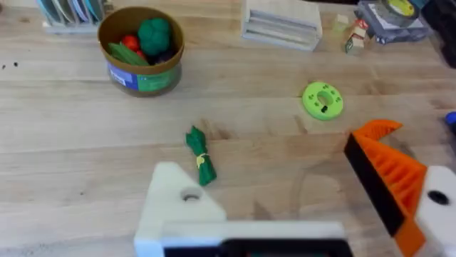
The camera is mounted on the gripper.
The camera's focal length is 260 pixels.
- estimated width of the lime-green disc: 88 millimeters.
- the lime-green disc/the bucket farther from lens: The lime-green disc.
